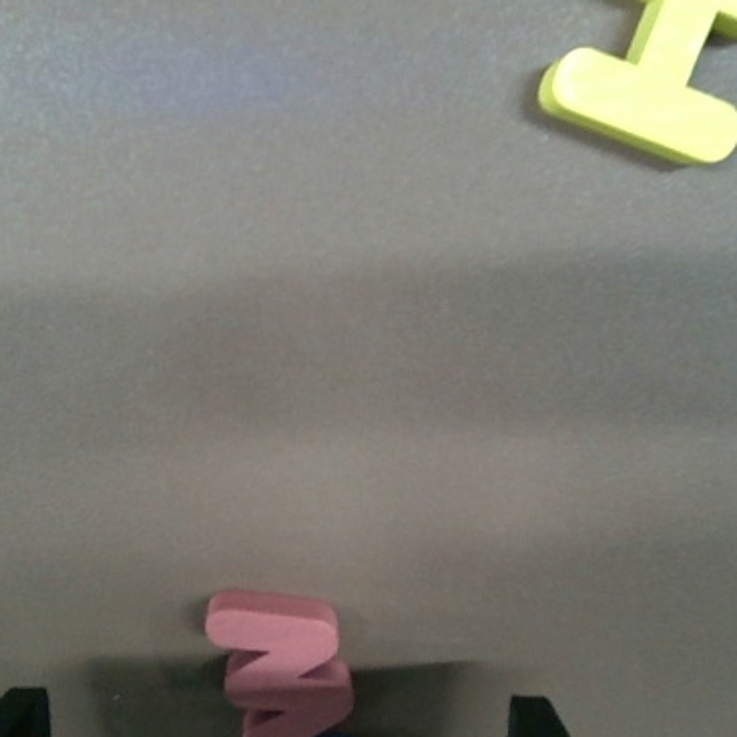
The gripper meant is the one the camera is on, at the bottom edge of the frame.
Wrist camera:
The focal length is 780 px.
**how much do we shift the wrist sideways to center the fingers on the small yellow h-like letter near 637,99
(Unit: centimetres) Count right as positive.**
5.8

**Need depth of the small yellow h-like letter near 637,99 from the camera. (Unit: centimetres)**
12.1

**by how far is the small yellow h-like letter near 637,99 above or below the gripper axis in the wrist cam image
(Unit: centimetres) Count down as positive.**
-11.8

